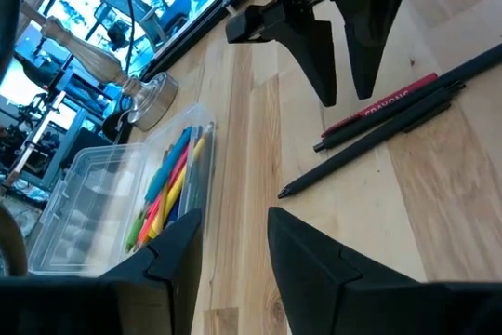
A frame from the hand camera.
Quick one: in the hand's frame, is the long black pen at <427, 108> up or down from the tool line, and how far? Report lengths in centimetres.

Up: 2.7 centimetres.

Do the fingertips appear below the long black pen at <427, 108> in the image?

Yes.

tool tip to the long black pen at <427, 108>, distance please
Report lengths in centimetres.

About 17.1 centimetres.

